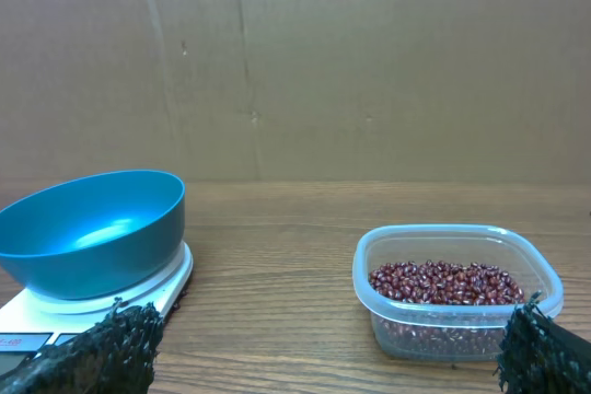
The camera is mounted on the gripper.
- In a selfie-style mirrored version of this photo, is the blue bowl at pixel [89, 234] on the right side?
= yes
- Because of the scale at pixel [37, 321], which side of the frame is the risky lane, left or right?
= left
